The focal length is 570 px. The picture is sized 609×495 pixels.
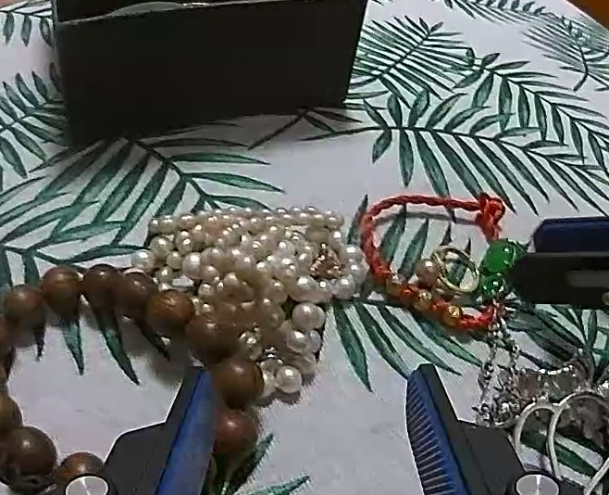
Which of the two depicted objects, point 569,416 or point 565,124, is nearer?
point 569,416

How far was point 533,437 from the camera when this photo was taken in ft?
0.525

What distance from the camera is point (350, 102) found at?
0.871ft

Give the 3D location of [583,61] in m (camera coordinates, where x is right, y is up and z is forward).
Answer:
(0.194, 0.129, 0.347)

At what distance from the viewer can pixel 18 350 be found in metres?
0.156

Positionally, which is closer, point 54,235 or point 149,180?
point 54,235

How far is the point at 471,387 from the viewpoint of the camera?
170 millimetres

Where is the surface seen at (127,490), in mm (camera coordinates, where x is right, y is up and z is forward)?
(-28, -38, 80)

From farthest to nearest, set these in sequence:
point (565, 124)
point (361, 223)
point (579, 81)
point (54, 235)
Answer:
point (579, 81)
point (565, 124)
point (361, 223)
point (54, 235)

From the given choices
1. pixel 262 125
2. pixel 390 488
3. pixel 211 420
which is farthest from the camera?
pixel 262 125

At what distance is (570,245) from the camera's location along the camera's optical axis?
0.615 feet

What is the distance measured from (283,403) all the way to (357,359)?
0.028m

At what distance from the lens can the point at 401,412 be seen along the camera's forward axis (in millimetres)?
161

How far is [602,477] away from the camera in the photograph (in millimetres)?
151

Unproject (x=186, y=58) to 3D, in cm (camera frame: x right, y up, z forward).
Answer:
(-4.6, 7.3, 21.0)

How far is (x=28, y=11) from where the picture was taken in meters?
0.298

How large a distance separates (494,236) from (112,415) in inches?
6.01

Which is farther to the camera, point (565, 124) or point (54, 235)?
point (565, 124)

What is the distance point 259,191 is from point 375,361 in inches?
3.18

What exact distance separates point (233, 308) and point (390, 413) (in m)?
0.055

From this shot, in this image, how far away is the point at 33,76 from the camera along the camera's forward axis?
0.252m

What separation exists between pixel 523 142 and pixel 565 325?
0.362ft

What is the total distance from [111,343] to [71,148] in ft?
0.316
